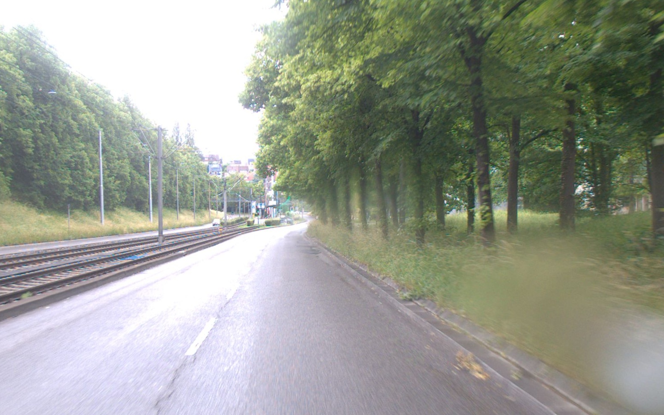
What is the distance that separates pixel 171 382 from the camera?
22.1ft

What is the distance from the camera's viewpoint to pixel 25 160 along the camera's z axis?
63.5m

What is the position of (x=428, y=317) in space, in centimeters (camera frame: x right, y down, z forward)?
(142, 156, 1071)

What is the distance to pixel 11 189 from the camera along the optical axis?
62.9 metres

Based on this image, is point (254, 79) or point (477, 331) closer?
point (477, 331)

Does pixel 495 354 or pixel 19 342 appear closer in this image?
pixel 495 354

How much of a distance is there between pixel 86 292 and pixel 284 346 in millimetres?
7393

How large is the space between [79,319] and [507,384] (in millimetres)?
6771

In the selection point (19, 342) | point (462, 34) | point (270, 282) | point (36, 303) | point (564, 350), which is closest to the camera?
point (564, 350)

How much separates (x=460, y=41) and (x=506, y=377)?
6.78m

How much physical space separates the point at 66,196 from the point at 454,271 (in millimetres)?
61813

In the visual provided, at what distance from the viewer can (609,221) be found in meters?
25.5

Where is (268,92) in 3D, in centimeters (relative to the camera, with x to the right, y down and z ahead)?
(-209, -362, 2381)

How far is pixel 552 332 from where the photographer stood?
6.41 meters

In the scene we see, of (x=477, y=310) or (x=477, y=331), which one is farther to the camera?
(x=477, y=310)

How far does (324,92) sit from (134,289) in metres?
7.46

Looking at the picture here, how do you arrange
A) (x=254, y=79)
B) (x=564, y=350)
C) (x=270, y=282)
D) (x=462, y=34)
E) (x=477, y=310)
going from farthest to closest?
(x=254, y=79)
(x=270, y=282)
(x=462, y=34)
(x=477, y=310)
(x=564, y=350)

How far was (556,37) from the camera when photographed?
885cm

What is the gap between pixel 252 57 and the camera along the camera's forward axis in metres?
20.5

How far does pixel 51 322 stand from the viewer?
10.4 m

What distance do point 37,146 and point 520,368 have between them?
64.5 meters

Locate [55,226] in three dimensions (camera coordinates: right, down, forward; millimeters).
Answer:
(-24320, 1571, 62490)

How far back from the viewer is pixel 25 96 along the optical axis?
6014cm
